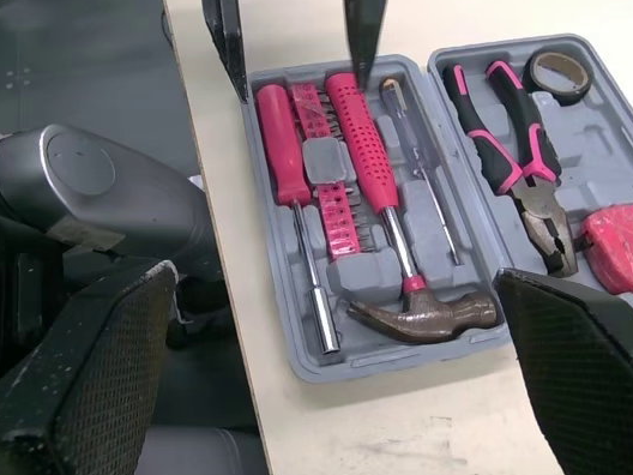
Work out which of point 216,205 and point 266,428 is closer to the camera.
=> Point 266,428 sits closer.
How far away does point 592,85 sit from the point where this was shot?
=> Approximately 31.8 cm.
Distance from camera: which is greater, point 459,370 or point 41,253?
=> Point 41,253 is the farther one.
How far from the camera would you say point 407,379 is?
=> About 24.4 cm.
